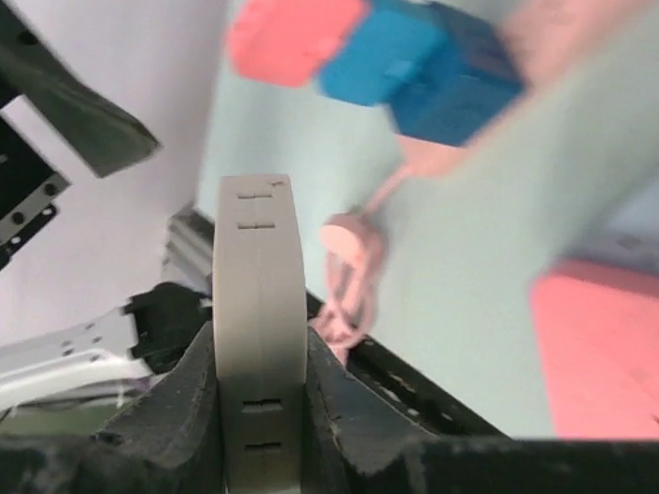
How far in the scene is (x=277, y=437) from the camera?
10.4cm

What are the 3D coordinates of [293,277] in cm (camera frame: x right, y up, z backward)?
(-0.7, -0.6, -10.3)

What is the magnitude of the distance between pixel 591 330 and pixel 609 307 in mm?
15

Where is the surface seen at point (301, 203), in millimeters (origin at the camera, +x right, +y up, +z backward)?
(-31, 45, -588)

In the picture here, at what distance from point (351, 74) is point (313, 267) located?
268mm

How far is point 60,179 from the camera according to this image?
0.254 metres

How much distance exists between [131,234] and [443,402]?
573 mm

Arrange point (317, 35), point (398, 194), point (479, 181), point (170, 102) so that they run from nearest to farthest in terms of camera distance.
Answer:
point (317, 35) → point (479, 181) → point (398, 194) → point (170, 102)

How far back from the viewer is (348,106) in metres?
0.529

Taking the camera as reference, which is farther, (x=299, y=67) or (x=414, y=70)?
(x=414, y=70)

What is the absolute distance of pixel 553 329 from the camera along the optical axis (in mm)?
300

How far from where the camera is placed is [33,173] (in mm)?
253

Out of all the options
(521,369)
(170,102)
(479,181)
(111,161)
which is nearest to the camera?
(111,161)

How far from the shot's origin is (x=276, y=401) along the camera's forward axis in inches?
3.97

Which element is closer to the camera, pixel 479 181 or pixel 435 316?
pixel 479 181

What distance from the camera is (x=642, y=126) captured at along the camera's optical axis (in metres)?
0.328

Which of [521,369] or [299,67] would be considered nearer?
[299,67]

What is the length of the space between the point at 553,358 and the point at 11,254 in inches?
10.82

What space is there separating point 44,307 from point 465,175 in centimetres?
64.9

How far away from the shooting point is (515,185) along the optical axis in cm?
38.8

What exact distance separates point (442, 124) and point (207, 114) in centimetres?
56.4

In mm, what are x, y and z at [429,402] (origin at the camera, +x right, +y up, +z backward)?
(77, -122, -441)

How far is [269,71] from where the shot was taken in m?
0.302
